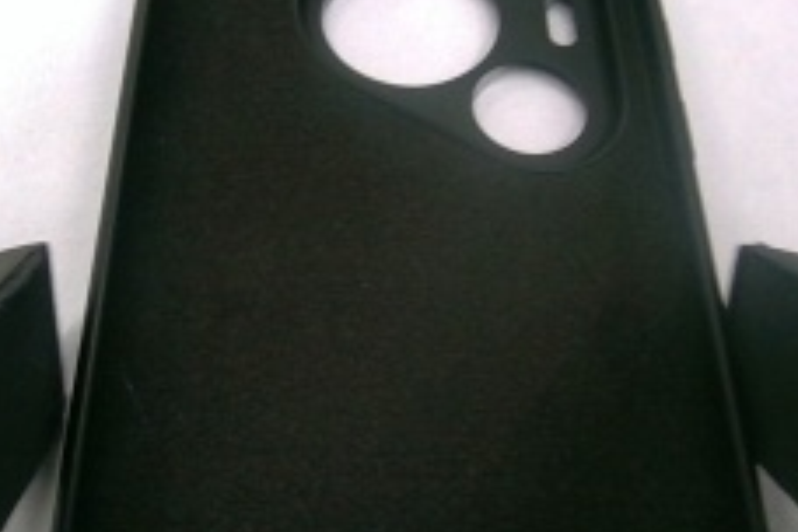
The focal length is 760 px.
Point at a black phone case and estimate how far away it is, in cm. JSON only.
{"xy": [407, 470], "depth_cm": 8.5}
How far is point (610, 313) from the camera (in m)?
0.092
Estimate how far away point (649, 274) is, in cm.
9.6
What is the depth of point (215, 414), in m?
0.088
